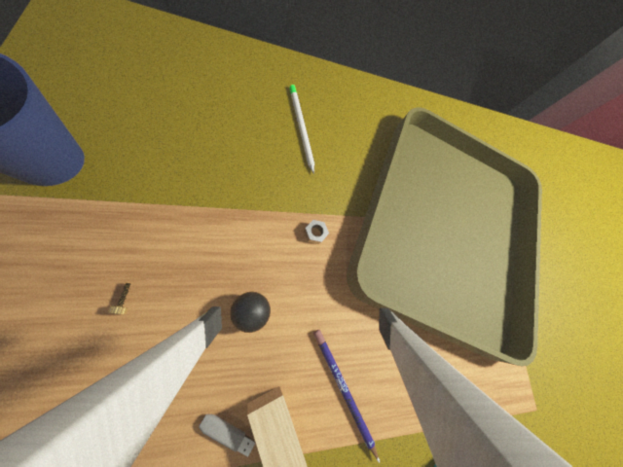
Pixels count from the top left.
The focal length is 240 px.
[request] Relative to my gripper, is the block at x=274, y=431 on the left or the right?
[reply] Left.
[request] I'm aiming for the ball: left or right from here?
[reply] Left.
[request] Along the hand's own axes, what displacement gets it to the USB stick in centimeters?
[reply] 7.2 centimetres to the left, then 14.9 centimetres down, then 6.6 centimetres forward.
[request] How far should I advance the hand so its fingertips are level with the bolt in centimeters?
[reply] 8.9 centimetres.
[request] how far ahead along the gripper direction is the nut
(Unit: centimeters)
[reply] 17.9 centimetres.
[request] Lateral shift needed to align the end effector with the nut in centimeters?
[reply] 1.2 centimetres to the right.
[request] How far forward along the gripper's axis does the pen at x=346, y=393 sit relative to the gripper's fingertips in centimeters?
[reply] 10.4 centimetres.
